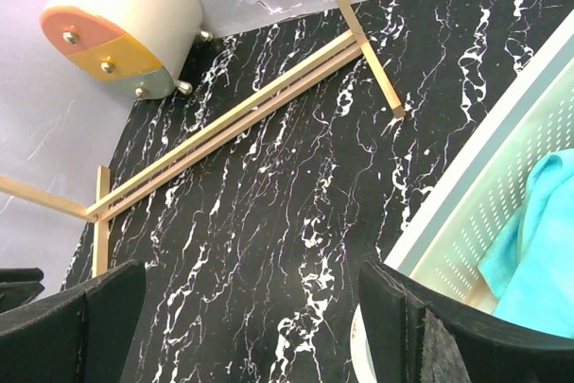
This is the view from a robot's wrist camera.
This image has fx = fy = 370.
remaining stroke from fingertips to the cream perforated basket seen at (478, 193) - 77 mm.
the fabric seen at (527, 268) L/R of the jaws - Right.
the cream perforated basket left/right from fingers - Right 137 mm.
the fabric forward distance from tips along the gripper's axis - 52 mm.
